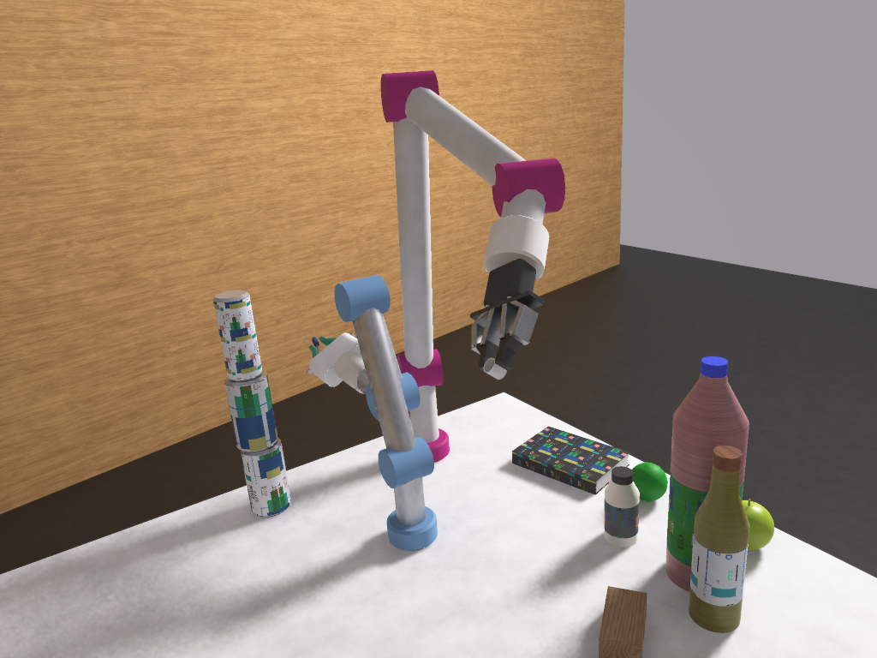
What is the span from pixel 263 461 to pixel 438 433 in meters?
0.338

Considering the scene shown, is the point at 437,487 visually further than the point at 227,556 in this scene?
Yes

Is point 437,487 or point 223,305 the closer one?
point 223,305

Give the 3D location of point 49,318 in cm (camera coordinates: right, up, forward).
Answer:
(-164.9, 4.5, 280.4)

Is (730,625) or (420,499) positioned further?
(420,499)

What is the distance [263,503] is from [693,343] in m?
3.544

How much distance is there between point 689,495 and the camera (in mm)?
827

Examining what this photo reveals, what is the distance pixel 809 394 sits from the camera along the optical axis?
10.922 feet

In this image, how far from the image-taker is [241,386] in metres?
1.014

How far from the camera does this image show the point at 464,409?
1.426m

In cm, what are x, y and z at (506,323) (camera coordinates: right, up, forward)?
(7.3, 0.6, 70.9)

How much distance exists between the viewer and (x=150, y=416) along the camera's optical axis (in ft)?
10.482

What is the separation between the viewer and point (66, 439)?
2943mm

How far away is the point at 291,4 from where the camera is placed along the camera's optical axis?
3316mm

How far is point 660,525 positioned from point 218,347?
279.9cm

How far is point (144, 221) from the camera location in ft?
9.862

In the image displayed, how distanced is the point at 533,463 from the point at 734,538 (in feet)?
1.460

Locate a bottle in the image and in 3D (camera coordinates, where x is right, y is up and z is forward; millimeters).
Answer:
[621,508], at (260, -255, 942)
